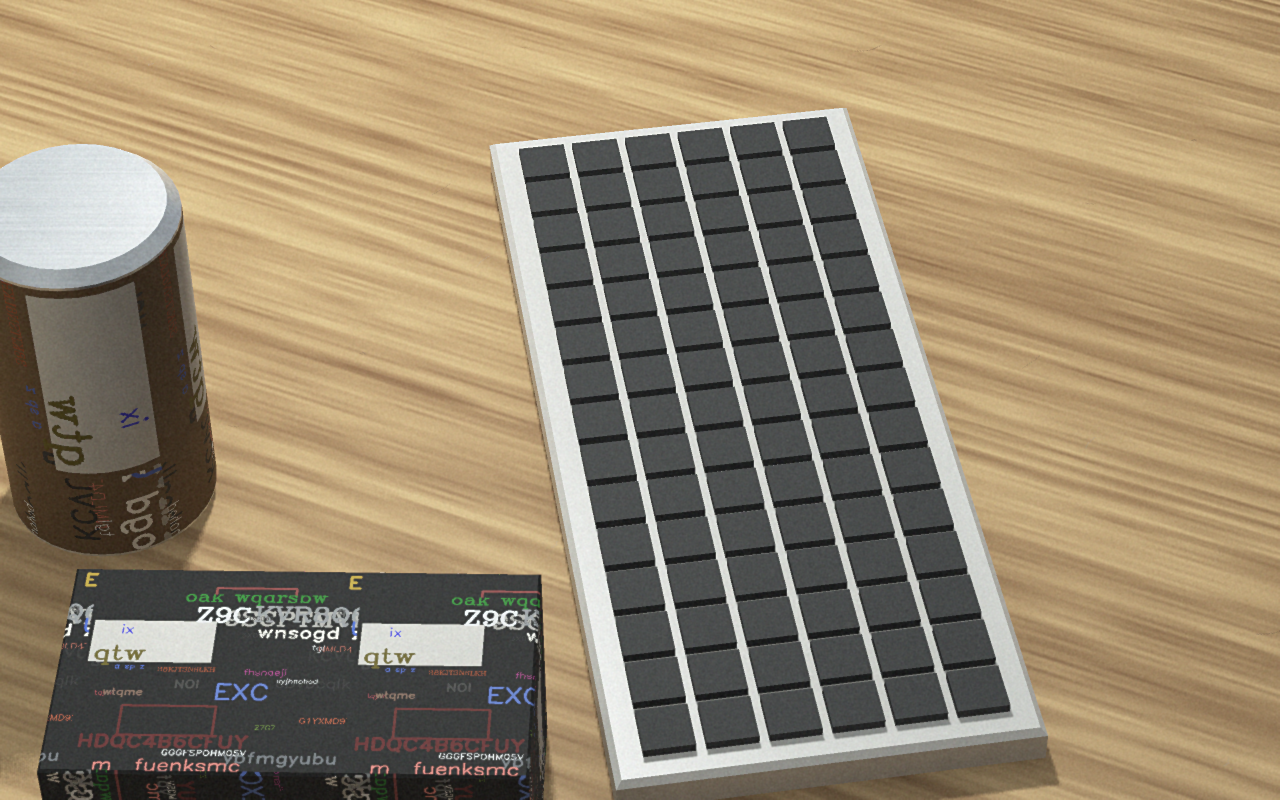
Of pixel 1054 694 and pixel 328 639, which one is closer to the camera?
pixel 328 639

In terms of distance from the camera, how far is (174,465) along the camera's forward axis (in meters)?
1.055

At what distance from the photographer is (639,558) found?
3.437ft

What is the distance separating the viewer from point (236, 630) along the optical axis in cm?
95.7

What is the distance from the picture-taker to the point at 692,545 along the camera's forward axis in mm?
1052

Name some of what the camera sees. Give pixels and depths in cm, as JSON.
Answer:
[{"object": "can", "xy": [100, 353], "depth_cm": 100.9}]

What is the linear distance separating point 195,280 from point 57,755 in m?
0.282

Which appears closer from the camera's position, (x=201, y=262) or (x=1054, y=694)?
(x=1054, y=694)

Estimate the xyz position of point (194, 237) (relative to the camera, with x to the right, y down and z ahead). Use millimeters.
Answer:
(-157, -57, 1185)

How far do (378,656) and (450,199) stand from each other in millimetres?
289

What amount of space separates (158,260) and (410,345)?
0.520 ft

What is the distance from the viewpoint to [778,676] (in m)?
1.012

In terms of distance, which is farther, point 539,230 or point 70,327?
point 539,230

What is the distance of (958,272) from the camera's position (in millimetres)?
1169

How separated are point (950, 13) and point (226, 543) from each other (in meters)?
0.373

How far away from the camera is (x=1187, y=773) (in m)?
1.006

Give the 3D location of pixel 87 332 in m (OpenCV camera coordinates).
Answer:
(-0.164, -0.020, 1.002)

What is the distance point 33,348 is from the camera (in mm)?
1008
